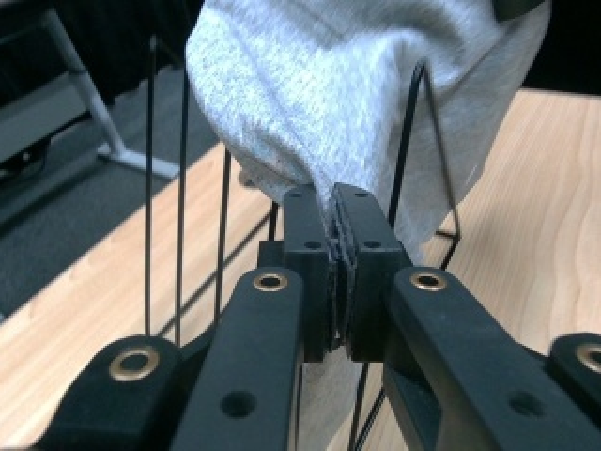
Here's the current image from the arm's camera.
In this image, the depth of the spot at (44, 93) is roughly 4.7 feet.
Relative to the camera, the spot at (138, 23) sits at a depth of 6.9 feet.
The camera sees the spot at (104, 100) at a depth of 6.8 feet.
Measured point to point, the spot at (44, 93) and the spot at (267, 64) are 5.2 feet apart.
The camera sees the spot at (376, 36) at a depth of 0.5 feet.
